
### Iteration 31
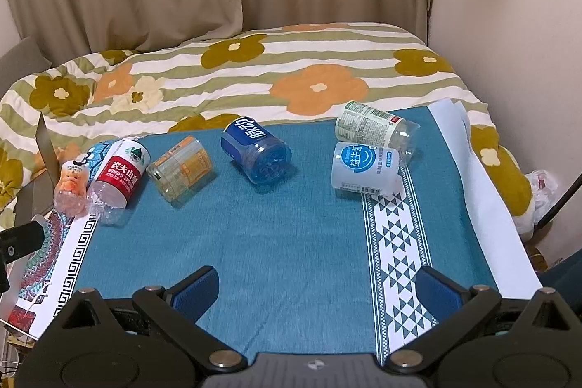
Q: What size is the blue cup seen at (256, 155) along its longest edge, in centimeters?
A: 10.1 centimeters
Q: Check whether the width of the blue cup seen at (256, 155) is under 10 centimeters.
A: Yes
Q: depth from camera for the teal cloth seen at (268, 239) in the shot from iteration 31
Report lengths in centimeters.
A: 35.0 centimeters

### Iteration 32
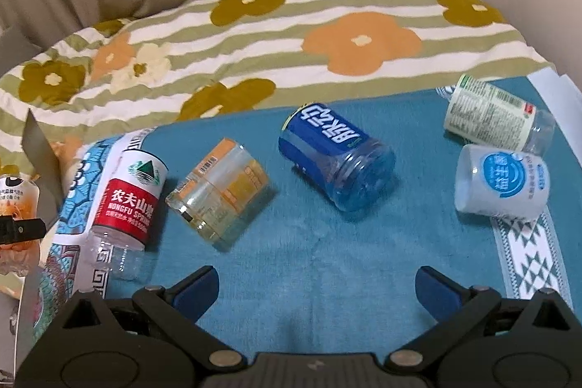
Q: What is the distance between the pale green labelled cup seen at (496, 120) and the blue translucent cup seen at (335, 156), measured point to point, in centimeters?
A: 15.2 centimeters
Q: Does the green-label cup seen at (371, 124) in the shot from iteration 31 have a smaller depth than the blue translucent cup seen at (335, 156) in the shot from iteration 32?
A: No
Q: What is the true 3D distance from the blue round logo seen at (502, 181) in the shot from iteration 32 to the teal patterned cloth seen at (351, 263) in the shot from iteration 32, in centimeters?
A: 13.7 centimeters
